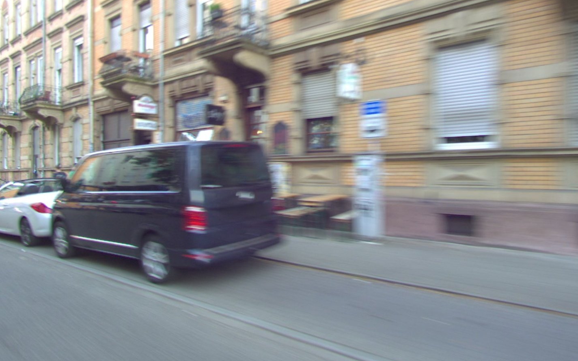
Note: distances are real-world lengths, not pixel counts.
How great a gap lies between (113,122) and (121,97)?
7.46 ft

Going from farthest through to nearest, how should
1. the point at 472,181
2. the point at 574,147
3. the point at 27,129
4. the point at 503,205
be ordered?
the point at 27,129 > the point at 472,181 > the point at 503,205 > the point at 574,147

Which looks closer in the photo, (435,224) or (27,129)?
(435,224)

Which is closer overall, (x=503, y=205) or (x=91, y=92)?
(x=503, y=205)

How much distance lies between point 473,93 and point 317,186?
392 centimetres

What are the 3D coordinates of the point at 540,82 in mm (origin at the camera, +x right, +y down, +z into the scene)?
(4182, -1583, 6583)

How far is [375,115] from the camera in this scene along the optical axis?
801 cm

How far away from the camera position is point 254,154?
591 cm

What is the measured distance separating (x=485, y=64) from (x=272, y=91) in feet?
16.9

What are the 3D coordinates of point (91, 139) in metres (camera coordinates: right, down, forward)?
(-8.26, -1.70, 17.16)

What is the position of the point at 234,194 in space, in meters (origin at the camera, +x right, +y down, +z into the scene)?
(-0.73, 0.19, 5.52)

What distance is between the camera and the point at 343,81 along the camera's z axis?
912 centimetres

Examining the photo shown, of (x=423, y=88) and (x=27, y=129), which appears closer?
(x=423, y=88)

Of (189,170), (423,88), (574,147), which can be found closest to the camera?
(189,170)

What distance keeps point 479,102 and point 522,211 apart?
2090mm

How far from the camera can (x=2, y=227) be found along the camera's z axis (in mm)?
9480

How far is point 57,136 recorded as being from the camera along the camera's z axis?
20300mm

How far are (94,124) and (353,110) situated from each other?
12743mm

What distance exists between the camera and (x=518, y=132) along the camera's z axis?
687cm

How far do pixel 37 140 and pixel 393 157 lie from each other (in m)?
20.6

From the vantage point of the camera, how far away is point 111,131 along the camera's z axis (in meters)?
16.8

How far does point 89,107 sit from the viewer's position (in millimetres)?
17168

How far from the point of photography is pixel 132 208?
5626 millimetres
